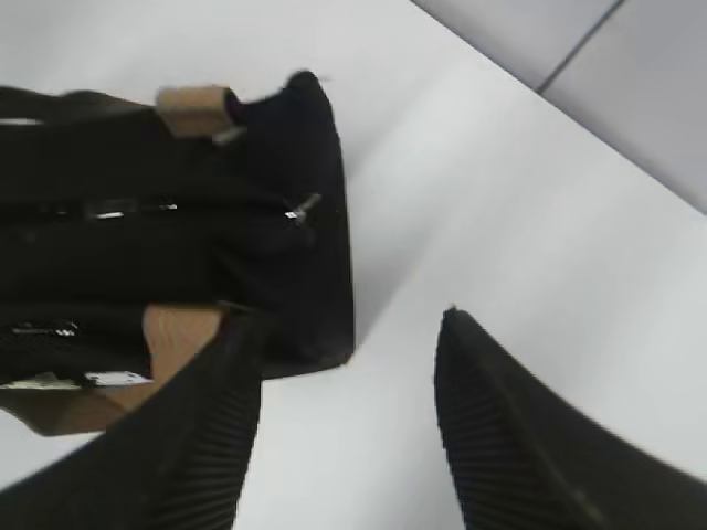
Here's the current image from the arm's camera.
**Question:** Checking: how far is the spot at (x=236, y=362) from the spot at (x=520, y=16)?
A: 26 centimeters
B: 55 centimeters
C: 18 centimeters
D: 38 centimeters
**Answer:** D

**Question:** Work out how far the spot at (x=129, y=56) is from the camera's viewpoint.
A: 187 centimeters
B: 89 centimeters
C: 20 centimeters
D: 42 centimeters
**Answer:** D

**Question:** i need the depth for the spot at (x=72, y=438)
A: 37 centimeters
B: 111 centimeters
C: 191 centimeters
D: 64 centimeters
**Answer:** A

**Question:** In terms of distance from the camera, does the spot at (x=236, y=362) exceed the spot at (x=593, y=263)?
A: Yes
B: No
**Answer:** B

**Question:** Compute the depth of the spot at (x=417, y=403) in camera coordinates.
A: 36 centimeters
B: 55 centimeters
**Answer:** A

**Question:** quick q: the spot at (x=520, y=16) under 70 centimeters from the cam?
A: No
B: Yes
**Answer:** B

